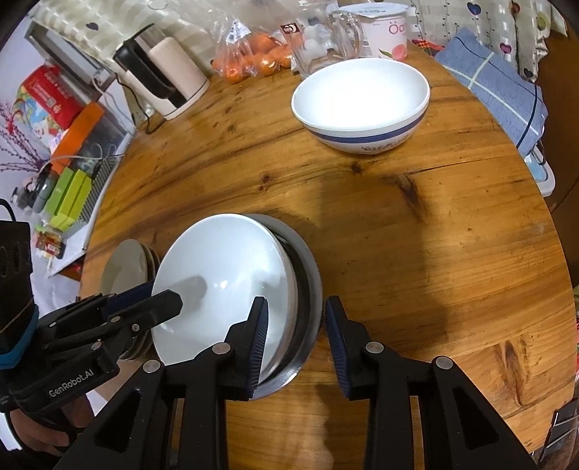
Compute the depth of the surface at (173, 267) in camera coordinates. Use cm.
16.3 cm
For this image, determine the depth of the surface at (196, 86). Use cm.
42.6 cm
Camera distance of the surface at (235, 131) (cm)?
29.8 cm
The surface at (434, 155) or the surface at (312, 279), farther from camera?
The surface at (434, 155)
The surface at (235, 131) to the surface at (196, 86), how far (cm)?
27.3 cm
